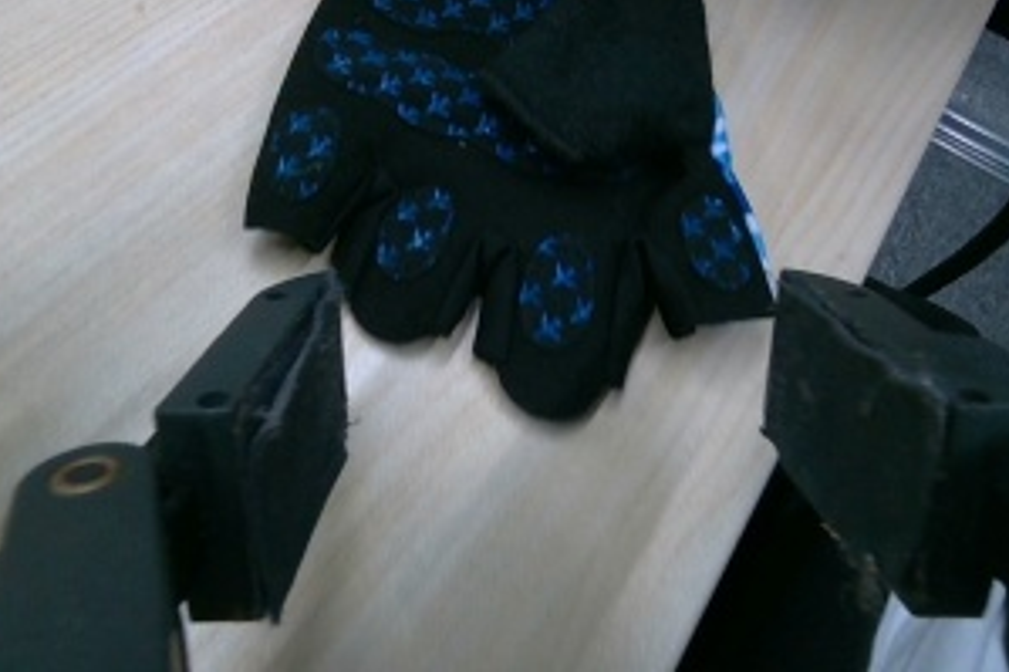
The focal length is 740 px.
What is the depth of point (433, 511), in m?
0.109
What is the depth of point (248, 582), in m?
0.065
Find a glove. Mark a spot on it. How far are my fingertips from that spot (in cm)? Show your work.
Where the fingertips would meet: at (565, 315), depth ≈ 11.4 cm
Glove: at (494, 123), depth ≈ 13.6 cm
Ahead = object depth - fingertip depth = 13.6 - 11.4 = 2.2 cm
Right of the fingertips ≈ -1.1 cm
Down from the fingertips ≈ -3.4 cm
Straight-line distance = sqrt(ahead^2 + right^2 + down^2) = sqrt(2.2^2 + (-1.1)^2 + (-3.4)^2) = 4.2 cm
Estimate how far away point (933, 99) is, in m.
0.176
